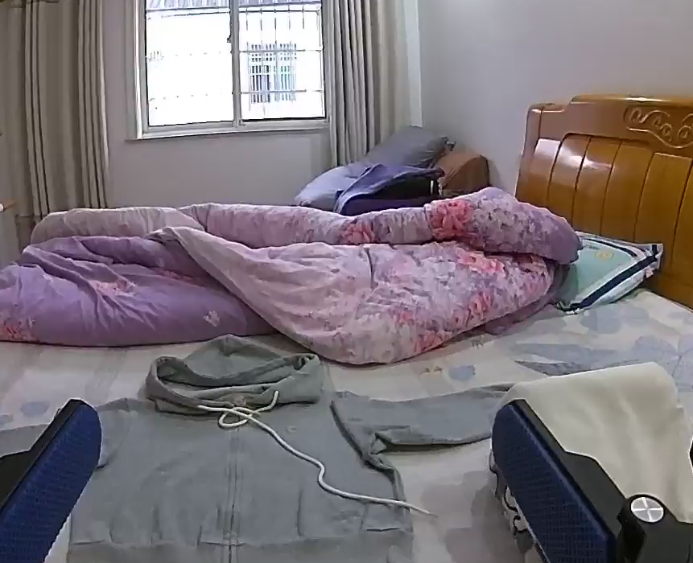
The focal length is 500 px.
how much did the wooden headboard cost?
can't tell from the photo
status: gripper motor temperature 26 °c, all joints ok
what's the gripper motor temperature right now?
it's 26 °c
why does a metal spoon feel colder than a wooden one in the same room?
metal conducts heat away from your hand faster than wood does.
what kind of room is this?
it looks like a bedroom, with a bed by a window.
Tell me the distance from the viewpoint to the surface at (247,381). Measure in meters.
0.47m.
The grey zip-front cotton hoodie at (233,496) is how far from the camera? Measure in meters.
0.31m.
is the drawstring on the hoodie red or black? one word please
white
